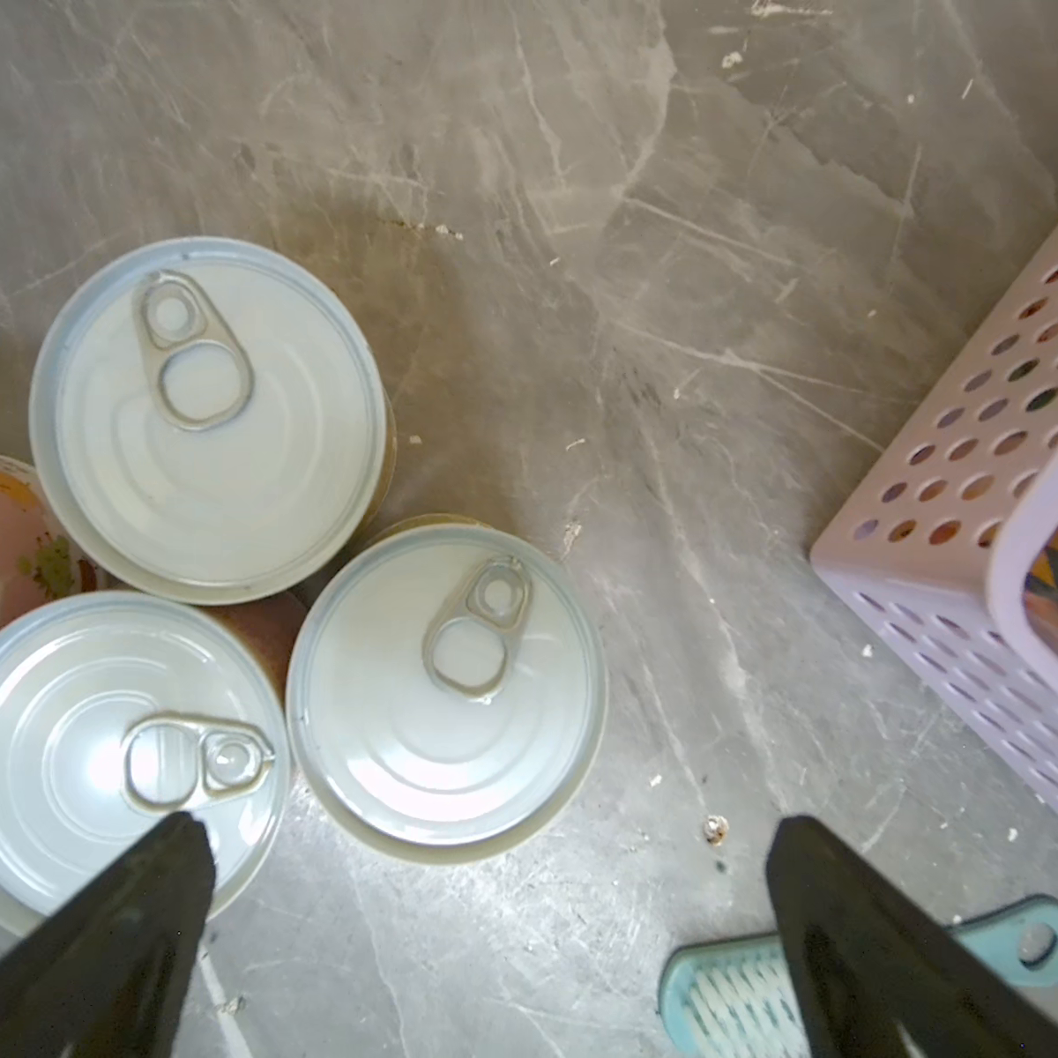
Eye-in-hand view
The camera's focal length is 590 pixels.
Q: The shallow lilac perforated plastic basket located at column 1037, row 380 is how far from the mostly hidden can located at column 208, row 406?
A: Taking depth into account, the mostly hidden can located at column 208, row 406 and the shallow lilac perforated plastic basket located at column 1037, row 380 are 8.7 inches apart.
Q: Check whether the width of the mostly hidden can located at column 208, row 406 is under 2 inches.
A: no
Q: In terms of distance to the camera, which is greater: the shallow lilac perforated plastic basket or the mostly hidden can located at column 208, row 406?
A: Measured from the camera, the farther of the shallow lilac perforated plastic basket and the mostly hidden can located at column 208, row 406 is the shallow lilac perforated plastic basket.
